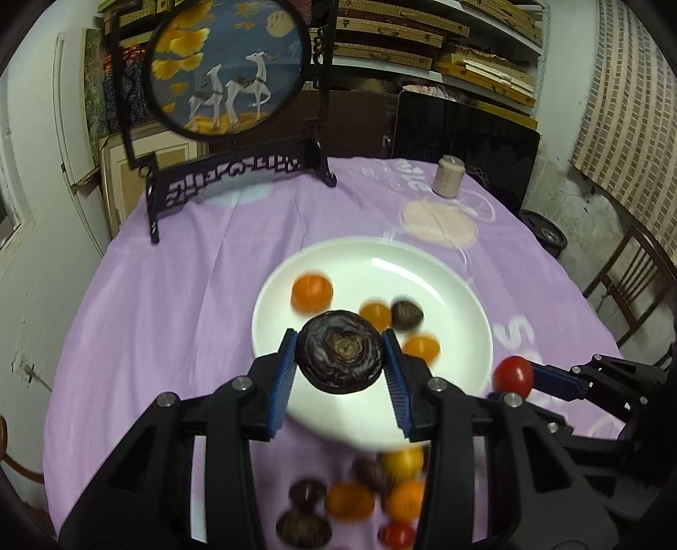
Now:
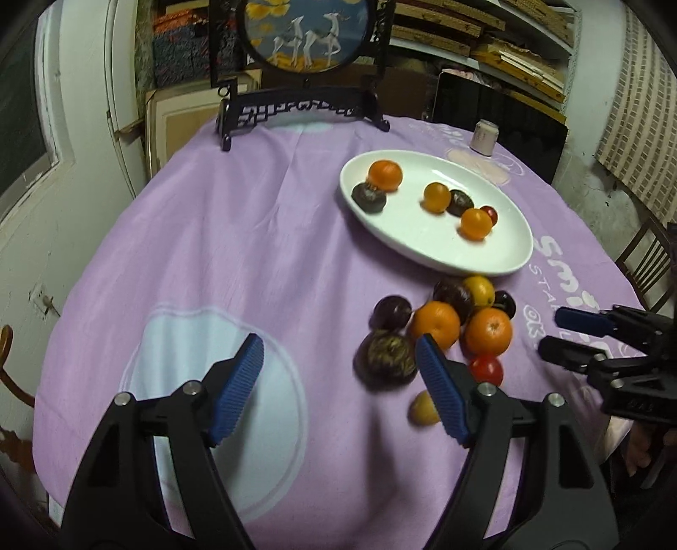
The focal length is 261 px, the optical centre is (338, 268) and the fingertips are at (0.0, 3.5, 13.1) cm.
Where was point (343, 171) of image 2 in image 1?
[261, 296]
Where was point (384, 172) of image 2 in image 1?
[309, 294]
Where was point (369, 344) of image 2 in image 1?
[282, 526]
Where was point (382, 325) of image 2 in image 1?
[297, 503]
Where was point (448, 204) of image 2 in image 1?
[389, 324]
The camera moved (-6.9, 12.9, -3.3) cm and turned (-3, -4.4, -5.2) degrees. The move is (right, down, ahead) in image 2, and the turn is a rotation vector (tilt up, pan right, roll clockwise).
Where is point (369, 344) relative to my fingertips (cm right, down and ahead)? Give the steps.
In image 1: (282, 526)
Lens distortion: too large to triangulate
Depth ≈ 16.8 cm
Right of the camera ≈ 2.1 cm
Down from the camera ≈ 5.1 cm
Offset = (right, down, depth) − fingertips = (2.1, 5.1, 16.8) − (0.0, 3.5, 13.1) = (2.1, 1.6, 3.7) cm
Between the fingers? no
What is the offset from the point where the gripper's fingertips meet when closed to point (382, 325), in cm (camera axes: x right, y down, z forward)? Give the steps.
In image 1: (297, 503)
Lens distortion: too large to triangulate
Depth ≈ 18.4 cm
Right of the camera = (x − centre x) × depth / focal length = (382 − 338) × 18.4 / 261 = 3.1 cm
Down from the camera = (y − centre y) × depth / focal length = (325 − 268) × 18.4 / 261 = 4.0 cm
Offset = (right, down, depth) − fingertips = (3.1, 4.0, 18.4) − (0.0, 3.5, 13.1) = (3.1, 0.5, 5.3) cm
Between the fingers? no
